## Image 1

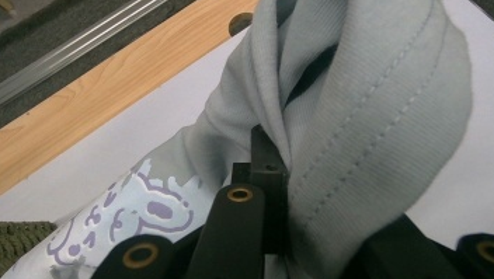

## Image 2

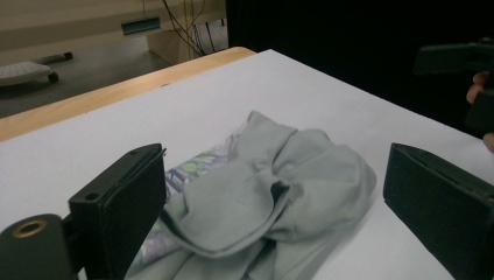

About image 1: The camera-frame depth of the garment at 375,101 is 61 millimetres.
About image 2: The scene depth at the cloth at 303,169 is 243 millimetres.
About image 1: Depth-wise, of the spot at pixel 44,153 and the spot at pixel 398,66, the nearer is the spot at pixel 398,66.
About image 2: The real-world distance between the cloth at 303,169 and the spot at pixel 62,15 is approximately 1375 millimetres.
